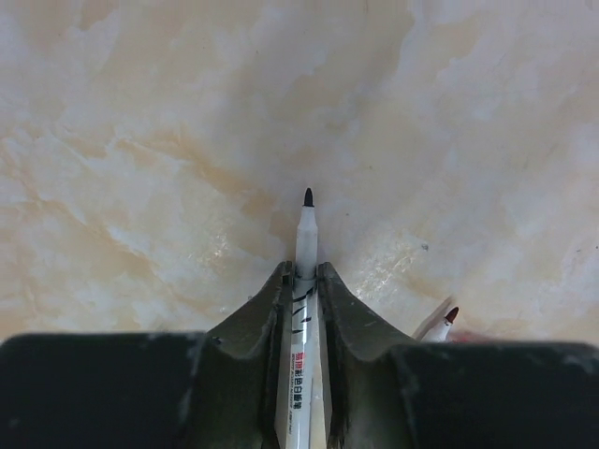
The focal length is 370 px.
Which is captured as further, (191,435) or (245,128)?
(245,128)

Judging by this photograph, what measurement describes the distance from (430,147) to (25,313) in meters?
0.18

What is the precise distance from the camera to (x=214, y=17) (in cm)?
12.4

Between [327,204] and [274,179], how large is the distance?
0.02m

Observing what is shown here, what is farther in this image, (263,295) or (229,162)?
(229,162)

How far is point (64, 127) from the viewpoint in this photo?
13.2 centimetres

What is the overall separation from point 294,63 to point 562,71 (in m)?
0.10

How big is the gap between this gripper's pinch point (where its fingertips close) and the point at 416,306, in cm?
5.2

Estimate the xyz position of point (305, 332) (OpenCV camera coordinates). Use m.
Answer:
(0.000, 0.045, 0.153)

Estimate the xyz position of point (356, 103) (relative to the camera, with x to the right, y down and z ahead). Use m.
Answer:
(0.019, -0.045, 0.134)

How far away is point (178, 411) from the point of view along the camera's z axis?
1.20 inches

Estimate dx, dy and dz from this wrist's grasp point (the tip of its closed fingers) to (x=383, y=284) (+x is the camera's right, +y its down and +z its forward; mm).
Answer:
(33, 6, 7)

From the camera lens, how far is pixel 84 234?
144 mm

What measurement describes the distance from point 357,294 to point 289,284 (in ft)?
0.14

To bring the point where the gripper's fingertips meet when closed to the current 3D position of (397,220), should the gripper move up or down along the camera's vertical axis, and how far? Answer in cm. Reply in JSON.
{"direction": "up", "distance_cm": 2.1}

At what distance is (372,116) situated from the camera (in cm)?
13.6

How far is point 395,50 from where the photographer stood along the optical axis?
129mm

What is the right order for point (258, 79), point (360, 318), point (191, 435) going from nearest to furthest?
point (191, 435) → point (360, 318) → point (258, 79)

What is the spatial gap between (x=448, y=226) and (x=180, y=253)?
0.362 feet

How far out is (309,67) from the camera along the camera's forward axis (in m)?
0.13

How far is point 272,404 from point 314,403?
118mm

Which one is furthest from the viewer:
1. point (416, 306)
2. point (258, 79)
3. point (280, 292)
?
point (416, 306)

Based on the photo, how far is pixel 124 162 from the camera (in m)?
0.14

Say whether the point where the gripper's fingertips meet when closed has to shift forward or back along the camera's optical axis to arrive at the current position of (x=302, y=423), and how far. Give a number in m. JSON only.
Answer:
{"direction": "forward", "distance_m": 0.020}

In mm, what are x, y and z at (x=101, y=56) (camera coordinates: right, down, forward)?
(-71, -59, 126)

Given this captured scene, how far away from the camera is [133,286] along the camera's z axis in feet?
0.50

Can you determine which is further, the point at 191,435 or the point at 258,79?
the point at 258,79
